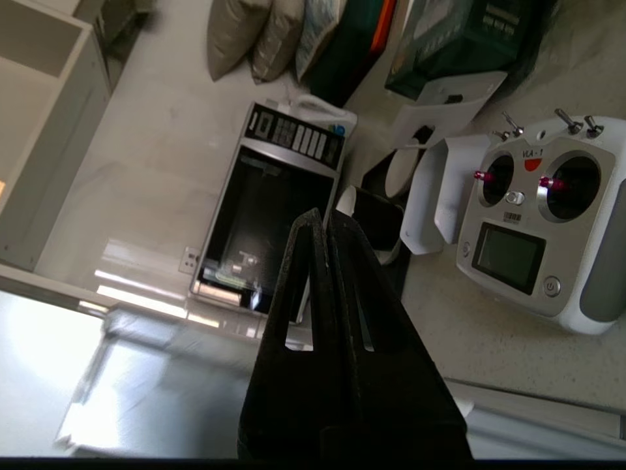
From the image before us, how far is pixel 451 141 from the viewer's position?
0.527 meters

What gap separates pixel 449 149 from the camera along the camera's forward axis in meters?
0.517

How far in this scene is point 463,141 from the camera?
0.518 metres

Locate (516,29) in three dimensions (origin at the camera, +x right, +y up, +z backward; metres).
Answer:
(0.248, 0.252, -0.524)

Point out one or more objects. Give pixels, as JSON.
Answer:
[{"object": "microwave", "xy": [275, 209]}, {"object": "white remote controller", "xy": [562, 215]}]

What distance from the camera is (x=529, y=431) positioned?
229 millimetres

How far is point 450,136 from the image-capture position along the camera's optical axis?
1.957 feet

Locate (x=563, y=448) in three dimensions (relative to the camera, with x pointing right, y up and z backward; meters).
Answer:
(0.135, -0.116, -0.232)

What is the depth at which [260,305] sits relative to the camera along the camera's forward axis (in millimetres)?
1000

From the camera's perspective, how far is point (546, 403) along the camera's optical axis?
1.141 ft

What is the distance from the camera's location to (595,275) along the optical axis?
305mm
